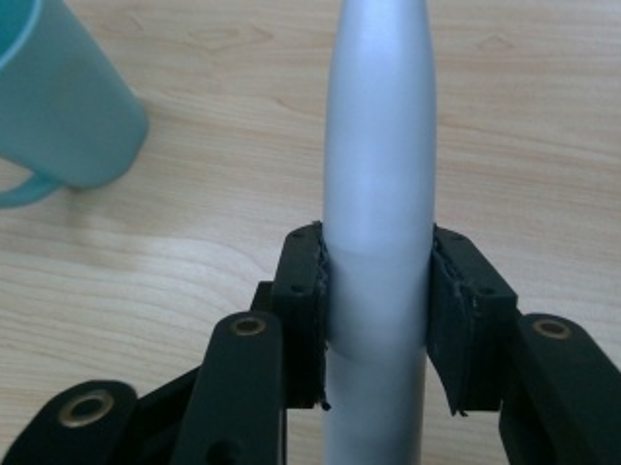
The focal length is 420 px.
* **the spot at pixel (542, 167) depth beyond the spot at pixel (43, 47):** 43 mm.
* **the spot at pixel (565, 198) distance from viewpoint:** 216 mm.
* **farther target (the spot at pixel (165, 196), the spot at pixel (484, 440)):** The spot at pixel (165, 196).
* **spatial distance the spot at pixel (565, 198) to the spot at pixel (575, 388):** 195 mm.
* **extra camera distance the spot at pixel (35, 198) compared to the spot at pixel (575, 388):** 193 mm.
* **estimated 3D distance, the spot at pixel (43, 47) to the spot at pixel (35, 198):** 98 mm.
* **3D dist the spot at pixel (484, 440) to the spot at pixel (542, 167):** 145 mm.
